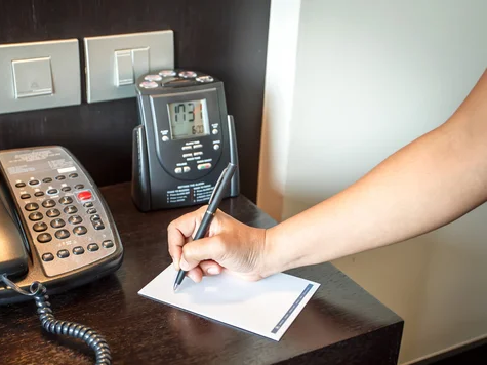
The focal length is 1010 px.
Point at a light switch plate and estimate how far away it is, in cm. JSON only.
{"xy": [29, 76], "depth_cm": 114.2}
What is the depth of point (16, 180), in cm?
105.7
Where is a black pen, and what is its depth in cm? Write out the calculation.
Pixel: (210, 211)
Opposite edges: (173, 291), (232, 164)
Apparent span = √((232 − 173)² + (291 − 164)²) = 140 px
Real span ≈ 14.1 cm
Depth = focal length × real span / apparent span = 1010 × 14.1 / 140 = 101.7 cm
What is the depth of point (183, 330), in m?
0.956
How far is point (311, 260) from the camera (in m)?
1.025
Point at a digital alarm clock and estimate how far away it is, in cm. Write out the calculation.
Pixel: (180, 139)
Opposite edges: (174, 207), (188, 71)
Apparent span = √((188 − 174)² + (207 − 71)²) = 137 px
Real span ≈ 15.8 cm
Depth = focal length × real span / apparent span = 1010 × 15.8 / 137 = 116.5 cm
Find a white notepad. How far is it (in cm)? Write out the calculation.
Pixel: (237, 299)
Opposite edges: (140, 291), (305, 306)
Apparent span = √((305 − 140)² + (306 − 291)²) = 166 px
Real span ≈ 16.3 cm
Depth = focal length × real span / apparent span = 1010 × 16.3 / 166 = 99.2 cm
